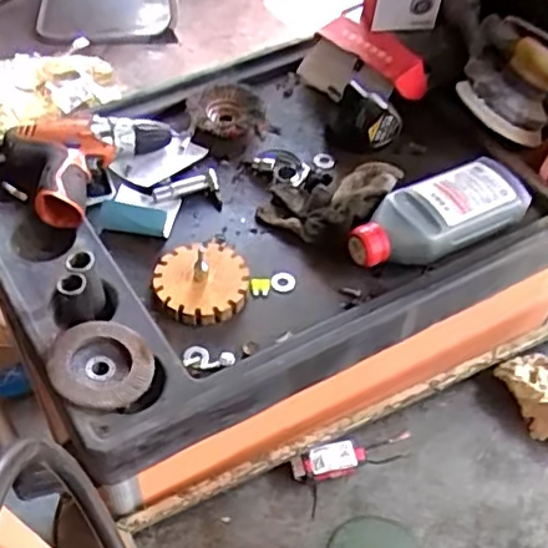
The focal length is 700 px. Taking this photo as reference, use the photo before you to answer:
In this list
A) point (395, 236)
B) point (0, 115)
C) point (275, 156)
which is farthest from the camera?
point (0, 115)

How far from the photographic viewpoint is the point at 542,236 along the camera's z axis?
67.6 centimetres

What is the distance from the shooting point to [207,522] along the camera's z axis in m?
0.69

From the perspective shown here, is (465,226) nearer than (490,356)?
Yes

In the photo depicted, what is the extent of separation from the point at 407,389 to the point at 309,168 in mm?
250

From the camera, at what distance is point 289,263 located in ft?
2.25

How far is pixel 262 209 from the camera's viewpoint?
2.372ft

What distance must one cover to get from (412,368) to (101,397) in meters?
0.32

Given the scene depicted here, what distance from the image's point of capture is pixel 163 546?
0.67m

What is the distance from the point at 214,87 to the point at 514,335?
421 mm

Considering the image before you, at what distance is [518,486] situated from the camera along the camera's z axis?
0.73m

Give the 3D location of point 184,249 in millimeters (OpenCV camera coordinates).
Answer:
(-85, -23, 667)

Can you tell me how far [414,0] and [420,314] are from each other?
0.32m

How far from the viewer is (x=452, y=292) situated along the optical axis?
2.135ft

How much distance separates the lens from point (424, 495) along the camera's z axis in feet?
2.37

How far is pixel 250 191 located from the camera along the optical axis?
0.74 meters

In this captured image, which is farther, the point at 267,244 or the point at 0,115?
the point at 0,115

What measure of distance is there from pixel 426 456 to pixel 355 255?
0.24 metres

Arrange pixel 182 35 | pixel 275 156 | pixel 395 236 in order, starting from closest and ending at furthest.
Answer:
1. pixel 395 236
2. pixel 275 156
3. pixel 182 35

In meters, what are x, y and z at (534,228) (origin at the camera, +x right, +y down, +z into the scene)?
(0.236, -0.039, 0.680)

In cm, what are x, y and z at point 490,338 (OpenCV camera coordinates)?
(22.0, 6.8, 74.4)

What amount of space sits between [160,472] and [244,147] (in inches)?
14.09

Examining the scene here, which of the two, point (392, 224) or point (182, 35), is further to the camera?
point (182, 35)
